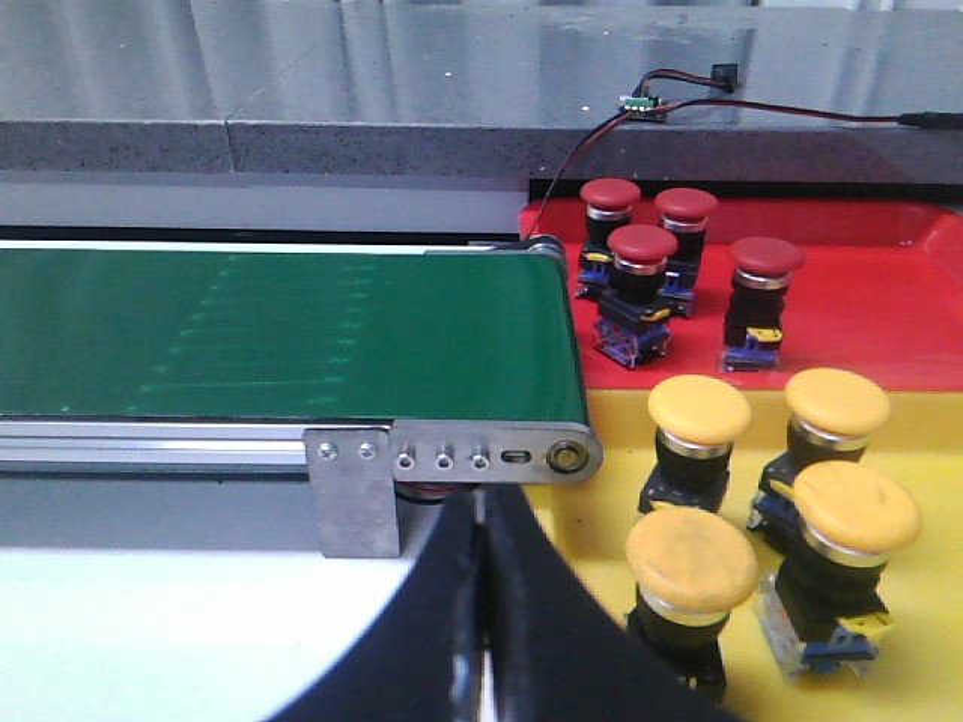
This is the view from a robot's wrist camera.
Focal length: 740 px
Input: Estimate the distance that separates the yellow-capped button at x=700, y=409 and the red tray at x=874, y=301.
Output: ~0.296 m
Input: Calculate the distance from the red button at x=763, y=256 to the yellow tray at x=914, y=680.
Output: ~0.210 m
Input: Any idea how wide the yellow-capped button at x=700, y=409 is?
Output: ~0.037 m
Input: Depth estimate for the yellow tray at x=914, y=680, please.
Output: ~0.267 m
Input: distance from camera to the red button at x=763, y=256?
Output: ~0.394 m
